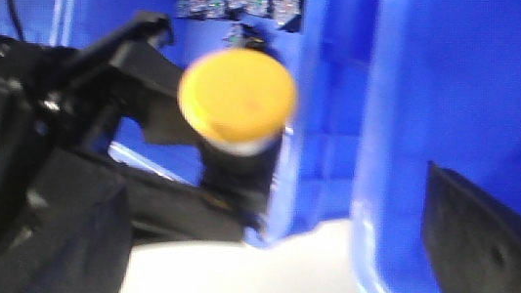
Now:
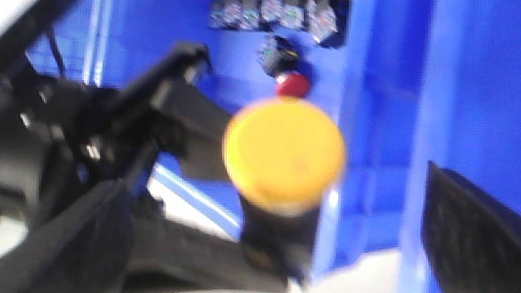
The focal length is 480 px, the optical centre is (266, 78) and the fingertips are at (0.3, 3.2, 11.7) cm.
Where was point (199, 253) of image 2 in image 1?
[158, 196]
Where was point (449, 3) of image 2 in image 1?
out of view
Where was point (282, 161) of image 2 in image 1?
[237, 105]
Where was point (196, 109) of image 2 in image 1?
[157, 70]
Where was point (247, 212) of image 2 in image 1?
[204, 157]
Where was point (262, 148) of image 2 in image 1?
[217, 93]
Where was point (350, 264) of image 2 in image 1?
[309, 229]
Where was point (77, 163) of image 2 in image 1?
[36, 117]
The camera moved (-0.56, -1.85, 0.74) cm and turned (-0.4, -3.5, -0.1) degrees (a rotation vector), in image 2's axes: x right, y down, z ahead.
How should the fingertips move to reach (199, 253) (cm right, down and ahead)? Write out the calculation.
In image 1: (158, 196)
Lens distortion: small
Without the rotation = (158, 196) rotated by (0.4, 3.5, 0.1) degrees = (188, 191)
Parallax in y = 191 - 253 = -62 px
Pixels from centre = 191 - 78 = 113 px
Depth = (focal length * move down - pixels from centre * move ahead) / parallax = (480 * (-1.85) - 113 * 0.74) / (-62) = (-888 - 83.62) / (-62) = -971.62 / (-62) = 15.7 cm
Right of the camera = (x - centre x) * depth / focal length = (199 - 266) * 15.7 / 480 = -2.2 cm
Down from the camera = (y - centre y) * depth / focal length = (253 - 78) * 15.7 / 480 = 5.7 cm
From the fingertips = (right, down, depth) - fingertips = (-2.2, 5.7, 15.7) - (0.3, 3.2, 11.7) = (-2.5, 2.5, 4.0) cm
Is that point where the fingertips would close? no
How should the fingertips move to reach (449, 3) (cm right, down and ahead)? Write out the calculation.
In image 1: out of view, so can't triangulate
Estimated depth: about 21.2 cm
Right of the camera = (x - centre x) * depth / focal length = (449 - 266) * 21.2 / 480 = 8.1 cm
Down from the camera = (y - centre y) * depth / focal length = (3 - 78) * 21.2 / 480 = -3.3 cm
From the fingertips = (right, down, depth) - fingertips = (8.1, -3.3, 21.2) - (0.3, 3.2, 11.7) = (7.8, -6.5, 9.5) cm
Is that point where the fingertips would close? no
